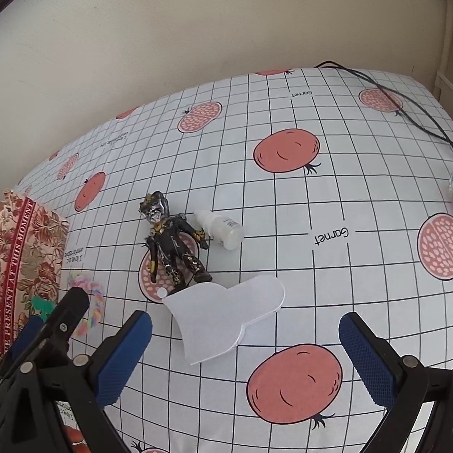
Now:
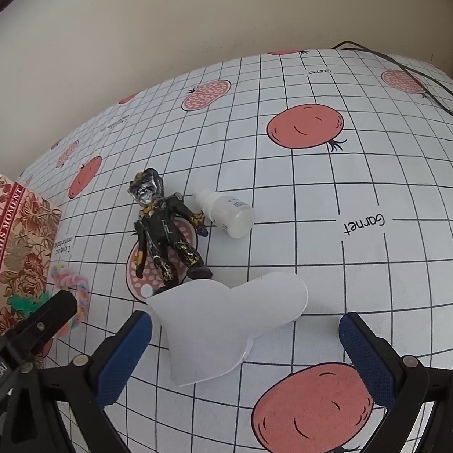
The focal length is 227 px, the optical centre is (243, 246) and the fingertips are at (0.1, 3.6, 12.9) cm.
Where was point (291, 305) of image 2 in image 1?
[273, 300]
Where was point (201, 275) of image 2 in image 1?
[204, 279]
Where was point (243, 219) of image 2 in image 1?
[235, 235]
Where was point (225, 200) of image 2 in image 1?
[221, 221]
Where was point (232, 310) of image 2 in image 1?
[228, 304]
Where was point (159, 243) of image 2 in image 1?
[169, 254]
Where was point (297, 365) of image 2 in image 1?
[279, 346]
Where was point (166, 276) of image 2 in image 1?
[176, 281]
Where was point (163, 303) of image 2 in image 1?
[175, 302]
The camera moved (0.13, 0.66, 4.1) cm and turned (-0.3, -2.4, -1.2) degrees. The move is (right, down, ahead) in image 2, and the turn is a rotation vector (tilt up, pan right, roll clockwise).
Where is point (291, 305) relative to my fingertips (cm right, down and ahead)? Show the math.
Match in image 1: (273, 300)
Lens distortion: too large to triangulate
Depth by eye ≈ 10.7 cm
Right of the camera = (x - centre x) * depth / focal length = (291 - 243) * 10.7 / 227 = 2.3 cm
Down from the camera = (y - centre y) * depth / focal length = (305 - 246) * 10.7 / 227 = 2.8 cm
Offset = (right, down, depth) - fingertips = (2.3, 2.8, 10.7) - (0.1, 3.6, 12.9) = (2.2, -0.8, -2.2) cm
Is that point where the fingertips would close? maybe
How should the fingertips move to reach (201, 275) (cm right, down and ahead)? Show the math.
Match in image 1: (204, 279)
Lens distortion: small
Corrected for the turn = (204, 279) rotated by (0.3, 2.4, 1.2) degrees = (213, 277)
Disparity in x = 213 - 201 = 12 px
Pixels from centre = 213 - 243 = -30 px
Depth = (focal length * move right - pixels from centre * move ahead) / disparity = (227 * 0.13 - (-30) * 4.1) / 12 = (29.51 - (-123)) / 12 = 152.51 / 12 = 12.7 cm
Right of the camera = (x - centre x) * depth / focal length = (201 - 243) * 12.7 / 227 = -2.3 cm
Down from the camera = (y - centre y) * depth / focal length = (275 - 246) * 12.7 / 227 = 1.6 cm
Offset = (right, down, depth) - fingertips = (-2.3, 1.6, 12.7) - (0.1, 3.6, 12.9) = (-2.4, -2.0, -0.2) cm
Is that point where the fingertips would close? no
